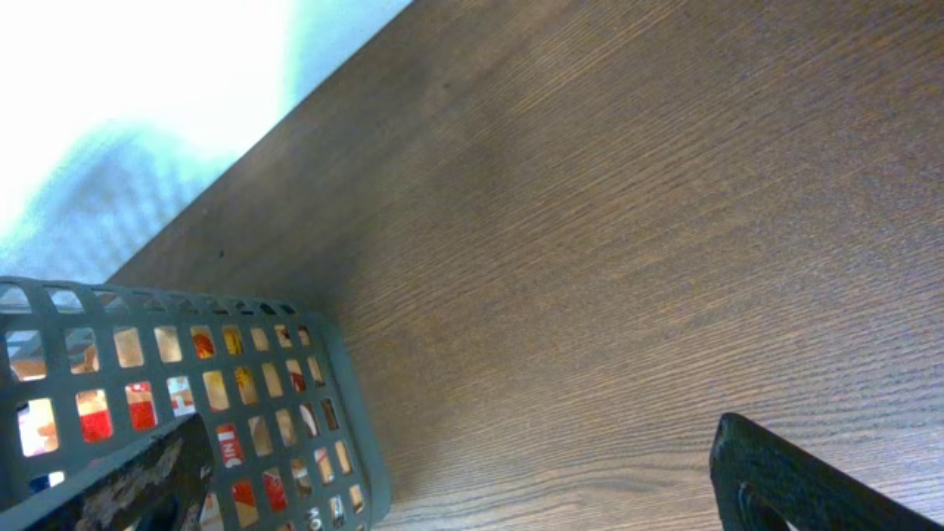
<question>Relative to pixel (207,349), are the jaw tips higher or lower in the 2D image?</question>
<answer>lower</answer>
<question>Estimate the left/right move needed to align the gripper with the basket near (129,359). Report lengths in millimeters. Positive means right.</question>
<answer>-198</answer>
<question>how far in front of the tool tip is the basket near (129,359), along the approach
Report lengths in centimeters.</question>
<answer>15.4</answer>
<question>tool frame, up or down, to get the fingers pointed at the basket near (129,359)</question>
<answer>down</answer>
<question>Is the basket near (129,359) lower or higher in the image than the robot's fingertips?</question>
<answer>higher</answer>
